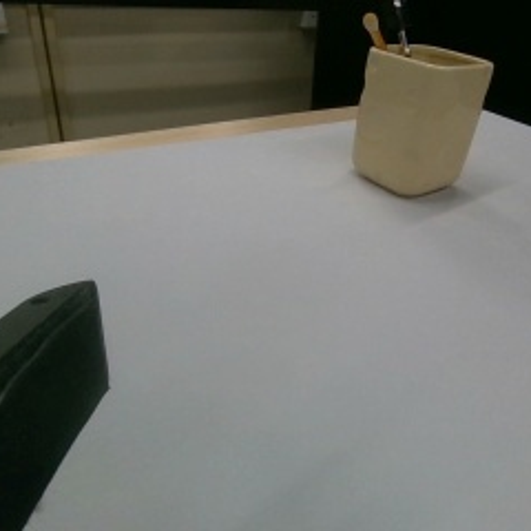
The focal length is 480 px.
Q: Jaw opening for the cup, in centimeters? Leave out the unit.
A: 9.8
